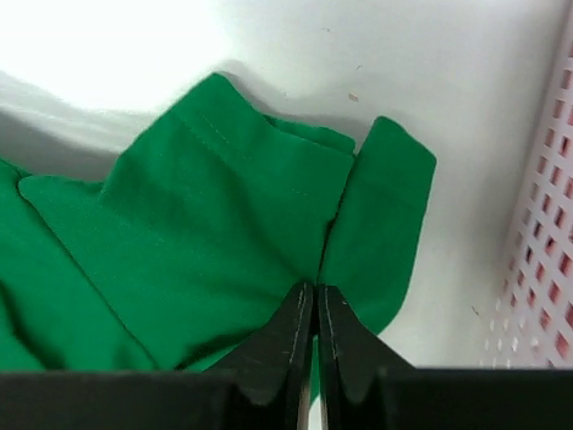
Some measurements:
Prompt: From this vantage point, how far off is point (x=171, y=127)?
Response: about 17.0 cm

Prompt: I need to know: is point (x=108, y=270) nearer the camera than point (x=431, y=279) is? Yes or no?
Response: yes

Prompt: So how far away from us is point (x=429, y=116) in this picture?
Response: about 18.6 cm

Prompt: Depth reading at point (x=441, y=37)?
Response: about 17.5 cm

Prompt: Distance of point (x=452, y=155) from the lens?
Response: about 19.4 cm

Prompt: how far away is point (x=216, y=199) from the camera in this shot
Response: about 17.6 cm

Prompt: What's the straight distance from point (x=108, y=270) over to point (x=452, y=155)?
Response: about 14.2 cm

